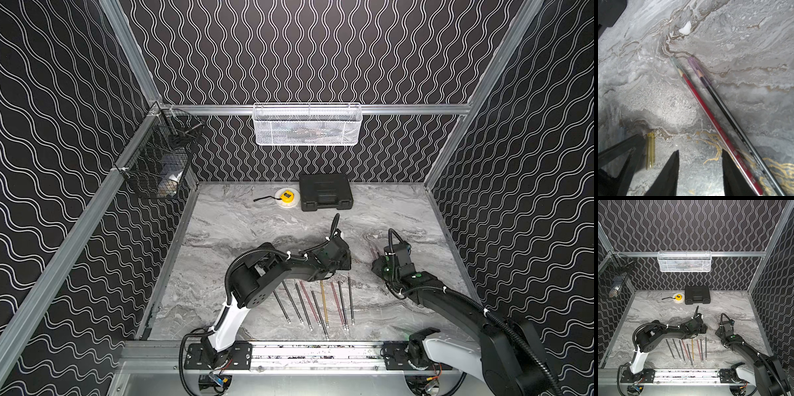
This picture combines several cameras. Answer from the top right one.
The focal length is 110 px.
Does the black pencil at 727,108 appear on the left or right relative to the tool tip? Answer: Right
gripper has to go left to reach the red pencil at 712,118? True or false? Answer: False
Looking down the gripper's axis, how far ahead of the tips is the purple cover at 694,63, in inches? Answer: 3.5 in
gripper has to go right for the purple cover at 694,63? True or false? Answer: False
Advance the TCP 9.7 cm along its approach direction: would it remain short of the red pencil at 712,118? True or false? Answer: False
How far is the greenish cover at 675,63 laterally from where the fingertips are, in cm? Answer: 4.1 cm to the left
